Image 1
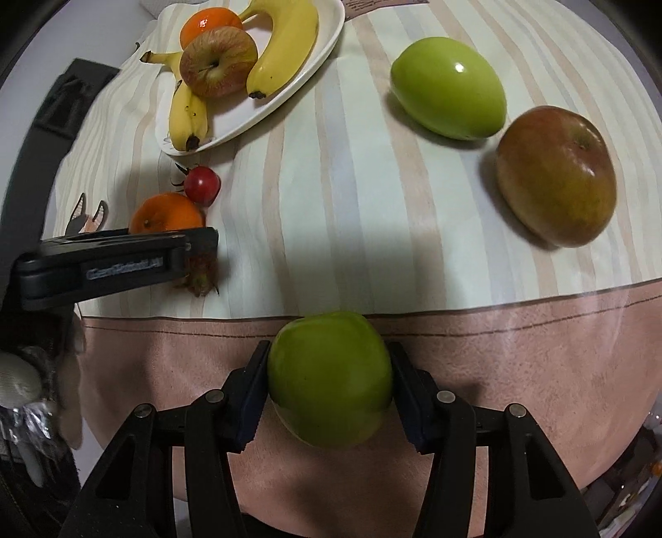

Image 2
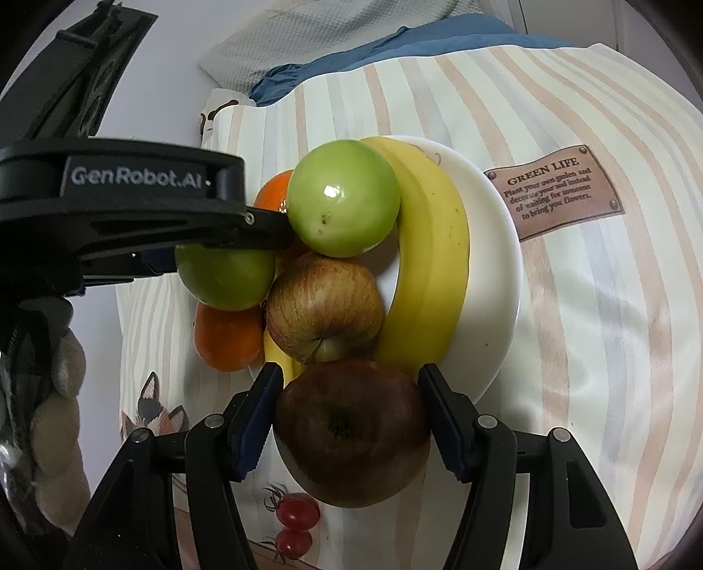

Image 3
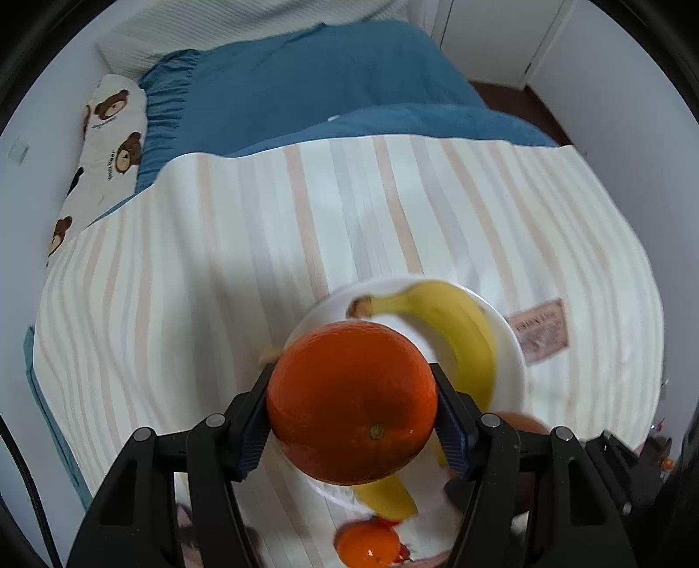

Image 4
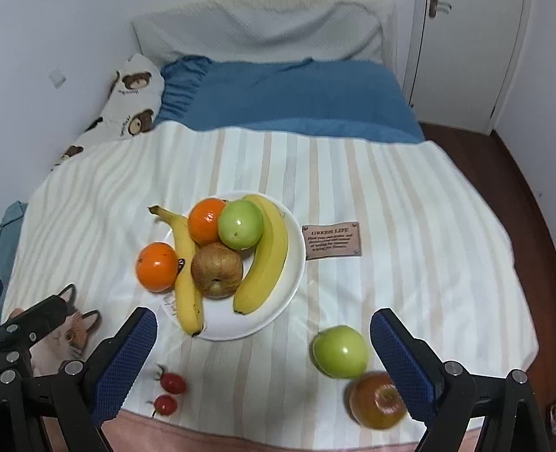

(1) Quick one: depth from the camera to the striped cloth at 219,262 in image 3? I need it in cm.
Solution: That's 19.6 cm.
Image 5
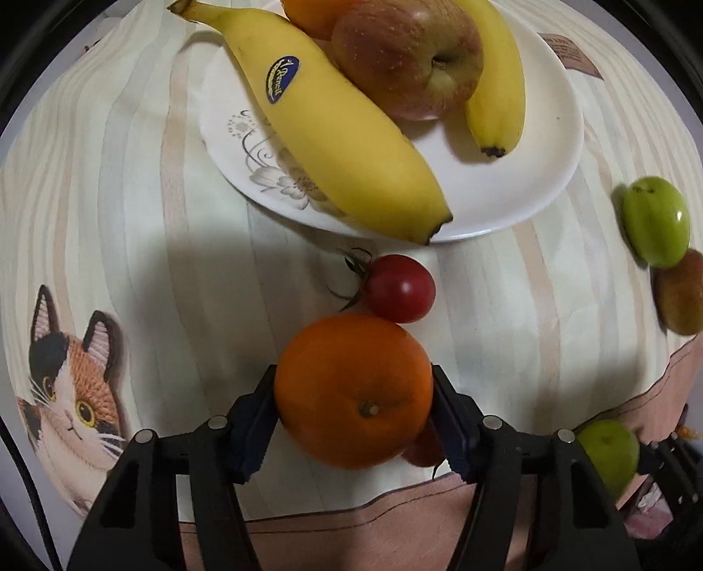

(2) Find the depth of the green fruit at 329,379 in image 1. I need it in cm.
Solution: I'd say 7.9 cm.
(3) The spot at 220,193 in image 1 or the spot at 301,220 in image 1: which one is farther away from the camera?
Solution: The spot at 220,193 in image 1.
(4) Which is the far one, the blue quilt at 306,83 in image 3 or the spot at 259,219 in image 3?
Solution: The blue quilt at 306,83 in image 3, by depth.
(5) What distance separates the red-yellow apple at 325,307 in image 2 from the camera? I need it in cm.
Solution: The camera is 11.8 cm from the red-yellow apple at 325,307 in image 2.
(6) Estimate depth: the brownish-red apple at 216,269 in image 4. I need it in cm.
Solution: 28.1 cm, roughly.
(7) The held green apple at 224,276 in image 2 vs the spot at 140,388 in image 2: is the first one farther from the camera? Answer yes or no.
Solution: No
